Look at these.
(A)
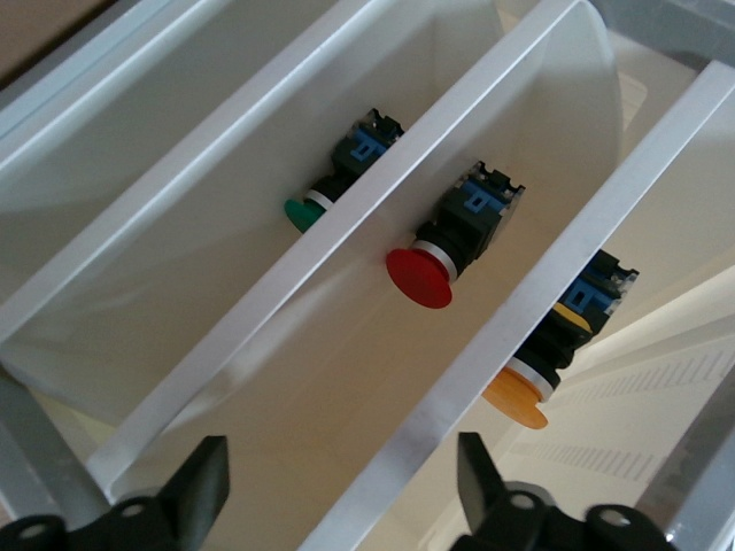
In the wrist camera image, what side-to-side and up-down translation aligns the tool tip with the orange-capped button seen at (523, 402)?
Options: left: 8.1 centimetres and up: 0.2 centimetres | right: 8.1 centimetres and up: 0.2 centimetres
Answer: right: 8.1 centimetres and up: 0.2 centimetres
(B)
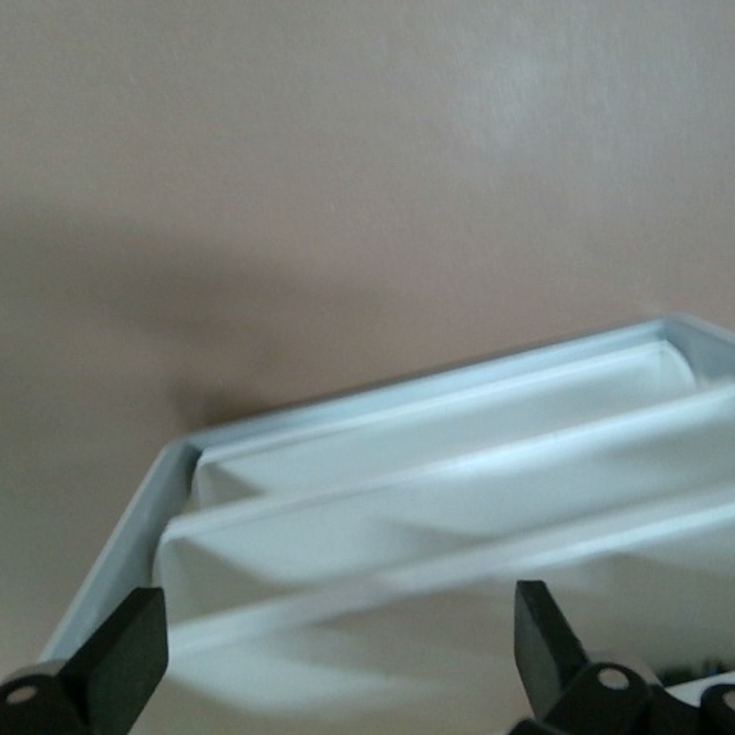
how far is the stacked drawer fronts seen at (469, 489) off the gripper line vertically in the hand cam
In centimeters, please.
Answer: up: 1.0 centimetres
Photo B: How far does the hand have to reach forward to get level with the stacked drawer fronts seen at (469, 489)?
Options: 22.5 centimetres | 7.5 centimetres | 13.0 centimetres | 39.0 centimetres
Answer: 7.5 centimetres
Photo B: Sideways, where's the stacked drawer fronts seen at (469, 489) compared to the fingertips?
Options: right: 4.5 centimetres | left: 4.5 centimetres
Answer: right: 4.5 centimetres
